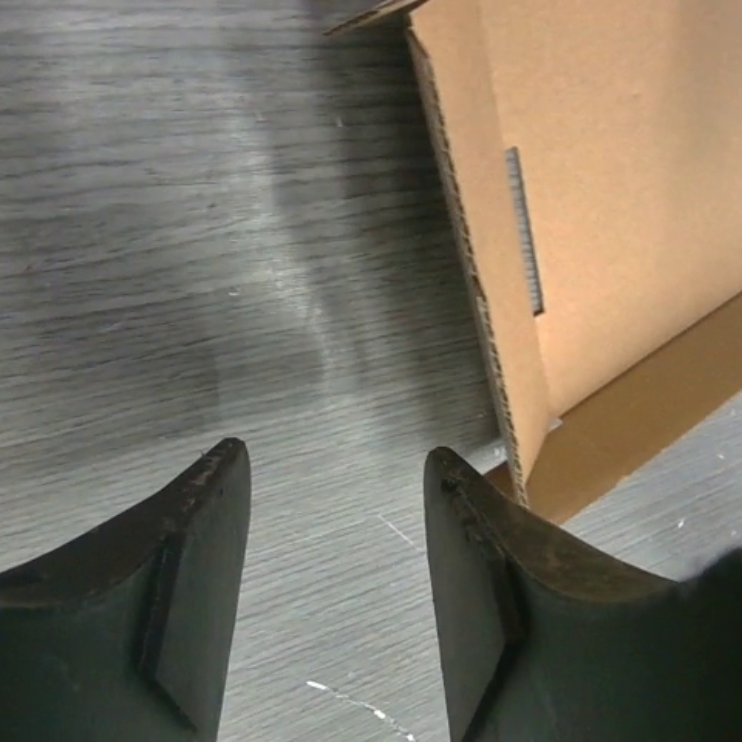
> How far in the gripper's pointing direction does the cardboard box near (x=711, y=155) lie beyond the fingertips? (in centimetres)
approximately 9.8 centimetres
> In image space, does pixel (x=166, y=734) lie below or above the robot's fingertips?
below
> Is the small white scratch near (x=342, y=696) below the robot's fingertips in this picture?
yes
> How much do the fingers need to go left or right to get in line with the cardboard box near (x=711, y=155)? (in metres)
0.114 metres to the right
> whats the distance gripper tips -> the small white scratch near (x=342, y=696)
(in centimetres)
approximately 11.6 centimetres
